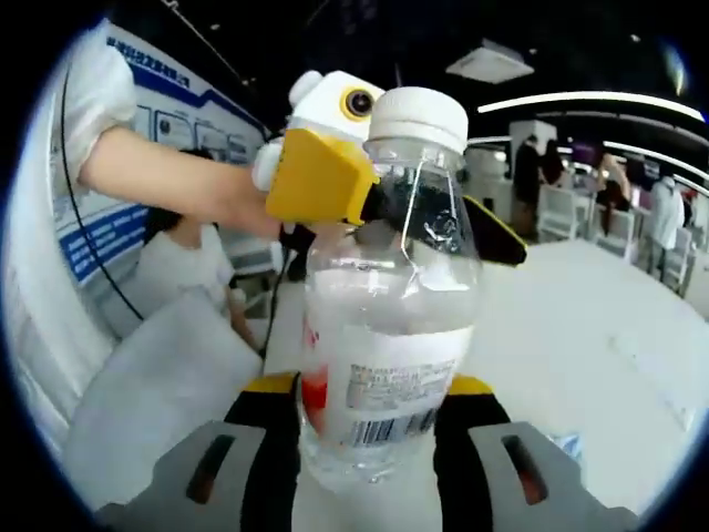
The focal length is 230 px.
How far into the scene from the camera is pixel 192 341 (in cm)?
23.0

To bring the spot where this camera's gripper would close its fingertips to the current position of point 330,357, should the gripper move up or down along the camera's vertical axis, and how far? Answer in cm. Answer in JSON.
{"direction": "up", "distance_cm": 2.9}

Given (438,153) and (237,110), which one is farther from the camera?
(237,110)

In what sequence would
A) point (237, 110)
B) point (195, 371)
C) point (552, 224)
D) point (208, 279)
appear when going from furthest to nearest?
point (237, 110) → point (552, 224) → point (208, 279) → point (195, 371)

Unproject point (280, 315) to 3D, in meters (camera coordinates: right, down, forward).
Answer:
(-0.168, 0.090, 0.443)

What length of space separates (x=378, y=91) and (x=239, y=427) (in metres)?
0.20

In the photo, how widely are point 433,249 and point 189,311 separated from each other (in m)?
0.31

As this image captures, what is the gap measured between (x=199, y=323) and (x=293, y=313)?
0.21m

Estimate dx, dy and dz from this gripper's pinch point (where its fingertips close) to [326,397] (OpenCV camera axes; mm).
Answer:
(-24, -13, -57)

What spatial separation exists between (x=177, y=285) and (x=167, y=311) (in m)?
0.38

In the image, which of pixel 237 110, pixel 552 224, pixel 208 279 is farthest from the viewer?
pixel 237 110

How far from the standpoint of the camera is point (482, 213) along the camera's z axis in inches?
2.99

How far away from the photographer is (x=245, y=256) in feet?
4.91

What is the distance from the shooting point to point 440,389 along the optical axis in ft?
0.23

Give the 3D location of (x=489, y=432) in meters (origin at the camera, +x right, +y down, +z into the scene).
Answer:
(0.038, 0.049, 0.051)

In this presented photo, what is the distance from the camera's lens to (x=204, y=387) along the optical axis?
21.9 centimetres

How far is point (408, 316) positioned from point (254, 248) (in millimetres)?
1630

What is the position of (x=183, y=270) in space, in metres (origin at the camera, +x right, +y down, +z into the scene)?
(-0.507, 0.002, 0.513)

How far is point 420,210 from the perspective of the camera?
64 mm

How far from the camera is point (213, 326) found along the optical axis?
0.876 feet

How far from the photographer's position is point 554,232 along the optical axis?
1969mm

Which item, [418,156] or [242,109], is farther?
[242,109]

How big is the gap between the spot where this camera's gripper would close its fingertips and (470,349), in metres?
0.25

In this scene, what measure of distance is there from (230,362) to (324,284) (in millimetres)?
299

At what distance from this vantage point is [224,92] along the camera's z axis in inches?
87.45

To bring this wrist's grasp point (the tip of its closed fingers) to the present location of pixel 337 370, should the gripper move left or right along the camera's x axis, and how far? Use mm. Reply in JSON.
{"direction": "left", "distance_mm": 20}

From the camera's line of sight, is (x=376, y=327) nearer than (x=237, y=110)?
Yes
